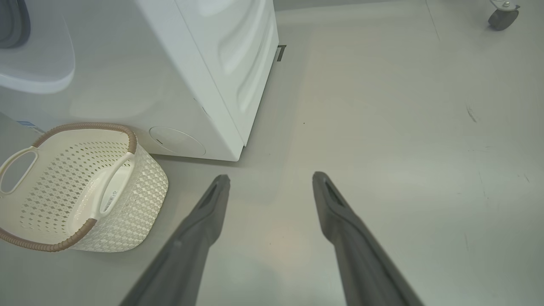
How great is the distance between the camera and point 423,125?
0.43m

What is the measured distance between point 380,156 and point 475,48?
43.4 cm

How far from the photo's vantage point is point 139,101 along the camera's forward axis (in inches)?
12.29

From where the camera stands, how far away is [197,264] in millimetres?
68

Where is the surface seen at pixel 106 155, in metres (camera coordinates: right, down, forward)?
(-0.392, 0.009, 0.479)

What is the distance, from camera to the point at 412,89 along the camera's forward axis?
488 millimetres

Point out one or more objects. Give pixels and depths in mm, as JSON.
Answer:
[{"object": "washing machine", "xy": [221, 63], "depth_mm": 339}, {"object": "caster", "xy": [499, 15], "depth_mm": 509}]

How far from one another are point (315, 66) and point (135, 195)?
532 mm

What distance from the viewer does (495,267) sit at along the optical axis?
29.0cm

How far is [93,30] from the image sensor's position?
21.4cm

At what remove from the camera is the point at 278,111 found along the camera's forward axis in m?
0.52

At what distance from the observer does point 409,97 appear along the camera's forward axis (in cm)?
47.7

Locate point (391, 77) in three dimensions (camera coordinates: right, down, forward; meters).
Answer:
(0.295, -0.187, 0.518)

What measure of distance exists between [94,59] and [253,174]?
1.021 feet

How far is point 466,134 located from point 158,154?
0.68m

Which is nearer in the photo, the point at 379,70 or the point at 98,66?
the point at 98,66

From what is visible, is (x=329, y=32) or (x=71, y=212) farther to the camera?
(x=329, y=32)

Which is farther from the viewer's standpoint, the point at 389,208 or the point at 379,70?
the point at 379,70
